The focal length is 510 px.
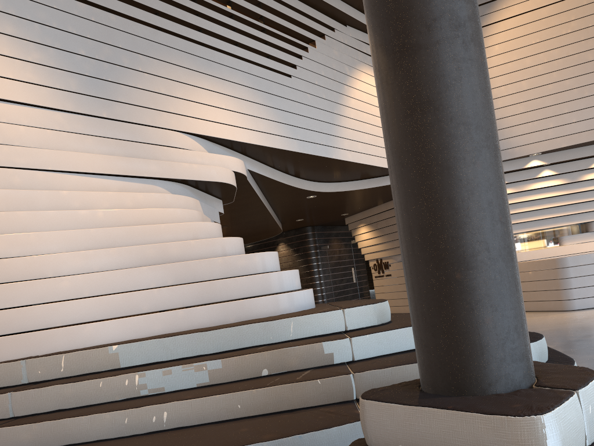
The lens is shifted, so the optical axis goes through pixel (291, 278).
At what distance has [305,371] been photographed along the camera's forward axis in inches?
133

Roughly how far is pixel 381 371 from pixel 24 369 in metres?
2.34

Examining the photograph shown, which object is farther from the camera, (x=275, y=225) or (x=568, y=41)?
(x=275, y=225)

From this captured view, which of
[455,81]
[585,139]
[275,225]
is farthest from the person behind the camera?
[275,225]

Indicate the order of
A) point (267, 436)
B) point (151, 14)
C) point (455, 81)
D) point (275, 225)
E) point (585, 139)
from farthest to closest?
point (275, 225), point (585, 139), point (151, 14), point (267, 436), point (455, 81)

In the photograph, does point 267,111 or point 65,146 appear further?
point 267,111

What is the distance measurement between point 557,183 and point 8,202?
8.67 meters

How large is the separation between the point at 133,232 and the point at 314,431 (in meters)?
2.36

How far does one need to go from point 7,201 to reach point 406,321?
3.12 m

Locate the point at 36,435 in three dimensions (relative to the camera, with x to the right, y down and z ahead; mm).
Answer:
(-1521, 939, 3052)

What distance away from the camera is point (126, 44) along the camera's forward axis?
16.2 feet

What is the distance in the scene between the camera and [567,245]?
9.50m

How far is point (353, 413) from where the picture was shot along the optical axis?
2860 mm

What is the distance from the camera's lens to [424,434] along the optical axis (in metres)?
1.57

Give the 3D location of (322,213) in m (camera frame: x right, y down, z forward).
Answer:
(0.76, -1.57, 12.49)

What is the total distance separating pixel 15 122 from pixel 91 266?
1.33 meters

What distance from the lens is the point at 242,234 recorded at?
41.7 feet

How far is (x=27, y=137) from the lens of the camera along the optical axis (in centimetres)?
408

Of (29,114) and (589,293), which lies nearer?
(29,114)

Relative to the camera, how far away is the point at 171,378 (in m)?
3.31

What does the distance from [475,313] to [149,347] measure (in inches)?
96.8

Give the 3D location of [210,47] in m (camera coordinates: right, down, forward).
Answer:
(-0.93, -2.66, 5.89)

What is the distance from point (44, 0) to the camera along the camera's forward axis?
171 inches
